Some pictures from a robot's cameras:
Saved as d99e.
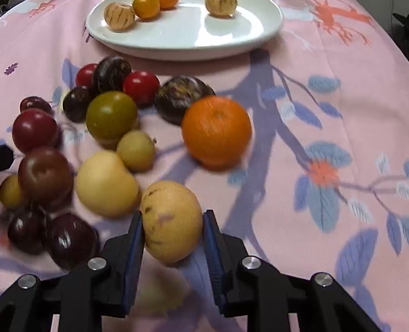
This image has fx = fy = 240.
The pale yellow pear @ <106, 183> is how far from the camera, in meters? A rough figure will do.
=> Looks like 0.13 m.
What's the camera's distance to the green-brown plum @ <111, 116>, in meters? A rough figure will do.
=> Roughly 0.15 m from the viewpoint.
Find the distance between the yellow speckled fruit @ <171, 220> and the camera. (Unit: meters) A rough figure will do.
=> The camera is 0.10 m from the yellow speckled fruit @ <171, 220>.
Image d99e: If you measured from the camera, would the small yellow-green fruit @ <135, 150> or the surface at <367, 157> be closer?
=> Going with the small yellow-green fruit @ <135, 150>.
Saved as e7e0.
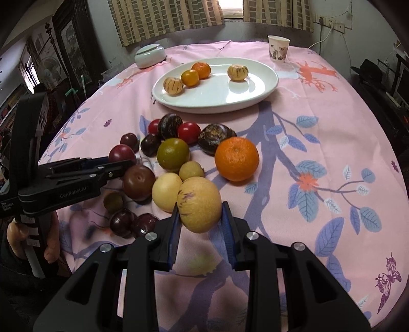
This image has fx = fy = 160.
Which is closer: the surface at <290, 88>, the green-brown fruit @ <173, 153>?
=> The green-brown fruit @ <173, 153>.
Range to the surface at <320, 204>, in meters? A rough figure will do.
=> 0.13 m, roughly.
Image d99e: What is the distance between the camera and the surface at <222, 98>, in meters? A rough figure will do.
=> Roughly 0.16 m from the viewpoint.
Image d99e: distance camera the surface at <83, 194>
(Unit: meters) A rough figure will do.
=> The depth is 0.13 m.
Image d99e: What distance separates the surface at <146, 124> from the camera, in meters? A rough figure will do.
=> The surface at <146, 124> sits about 0.19 m away.
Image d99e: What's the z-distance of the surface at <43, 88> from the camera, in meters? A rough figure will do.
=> It's about 0.21 m away.
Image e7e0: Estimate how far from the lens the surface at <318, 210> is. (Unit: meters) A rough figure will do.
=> Approximately 0.12 m.
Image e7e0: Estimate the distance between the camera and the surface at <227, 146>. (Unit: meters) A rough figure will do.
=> 0.15 m, roughly.
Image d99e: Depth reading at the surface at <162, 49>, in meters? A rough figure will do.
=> That's 0.19 m.
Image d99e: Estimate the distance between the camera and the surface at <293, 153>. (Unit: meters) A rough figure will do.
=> The depth is 0.18 m.
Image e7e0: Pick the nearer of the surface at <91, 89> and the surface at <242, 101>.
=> The surface at <242, 101> is nearer.
